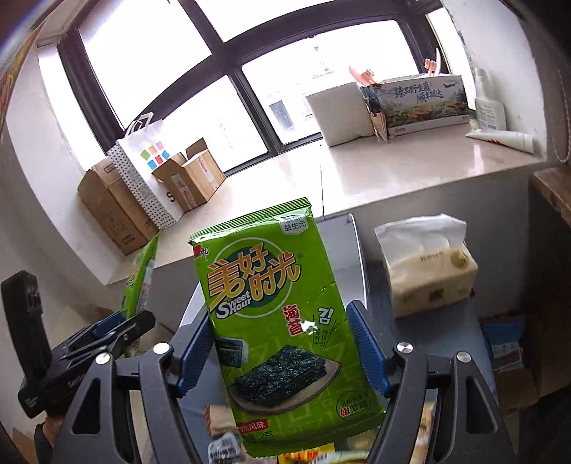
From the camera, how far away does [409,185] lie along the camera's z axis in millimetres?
316

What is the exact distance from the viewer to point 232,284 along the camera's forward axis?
10.8 cm

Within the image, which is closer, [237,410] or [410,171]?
[237,410]

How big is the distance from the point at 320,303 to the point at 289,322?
17mm

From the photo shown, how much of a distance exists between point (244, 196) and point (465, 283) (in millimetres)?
563

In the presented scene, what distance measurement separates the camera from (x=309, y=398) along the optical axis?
8.5 cm

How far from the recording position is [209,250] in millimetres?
114

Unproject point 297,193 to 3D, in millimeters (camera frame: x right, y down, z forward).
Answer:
(35, -116, 470)

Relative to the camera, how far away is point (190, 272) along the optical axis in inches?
20.14

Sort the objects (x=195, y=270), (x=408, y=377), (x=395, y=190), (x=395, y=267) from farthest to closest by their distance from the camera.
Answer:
(x=195, y=270) → (x=395, y=190) → (x=395, y=267) → (x=408, y=377)

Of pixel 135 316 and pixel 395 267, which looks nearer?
pixel 135 316

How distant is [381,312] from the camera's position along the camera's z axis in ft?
1.043

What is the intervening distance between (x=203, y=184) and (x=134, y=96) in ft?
2.233

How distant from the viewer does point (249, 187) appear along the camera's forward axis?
649 millimetres

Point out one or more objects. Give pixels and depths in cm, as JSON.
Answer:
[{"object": "cream tissue pack", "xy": [428, 271], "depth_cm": 24.4}]

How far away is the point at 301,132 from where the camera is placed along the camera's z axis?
0.799m

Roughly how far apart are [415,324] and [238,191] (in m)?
0.609

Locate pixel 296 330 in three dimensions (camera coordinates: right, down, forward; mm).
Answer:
(7, 40, 100)
